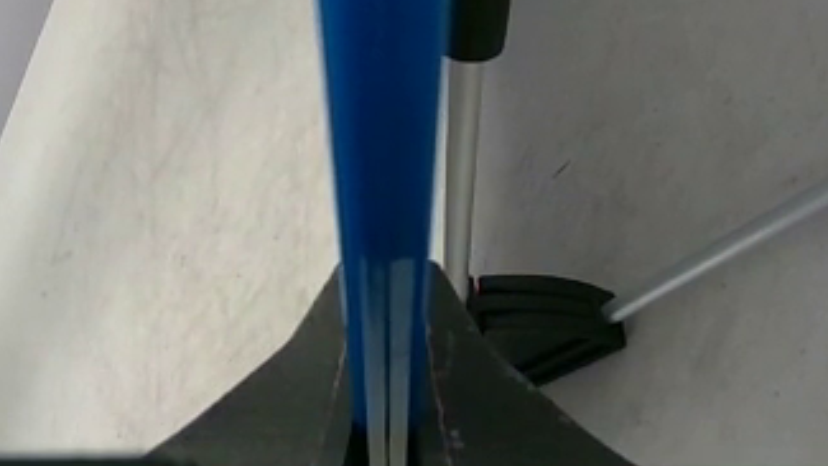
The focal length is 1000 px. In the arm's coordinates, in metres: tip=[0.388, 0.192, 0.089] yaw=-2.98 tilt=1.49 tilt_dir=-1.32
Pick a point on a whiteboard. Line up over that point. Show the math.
Whiteboard: pixel (803, 6)
Where the gripper would land: (708, 396)
Gap right in the image ≈ 0.040 m
Gap up in the image ≈ 0.070 m
Image right, in the arm's axes = (cos(yaw), sin(yaw)) = (cos(-2.98), sin(-2.98)) = (-0.987, -0.161)
Image up, in the arm's axes = (-sin(yaw), cos(yaw)) = (0.161, -0.987)
Move = gap right × image right + gap up × image up = 0.040 × (-0.987, -0.161) + 0.070 × (0.161, -0.987) = (-0.028, -0.076) m
New position = tip + move = (0.388, 0.192) + (-0.028, -0.076) = (0.360, 0.116) m
Length of the move = √((-0.028)² + (-0.076)²) = 0.081 m
Lined up already (within 0.02 m)? 0.081 ≥ 0.02, so no
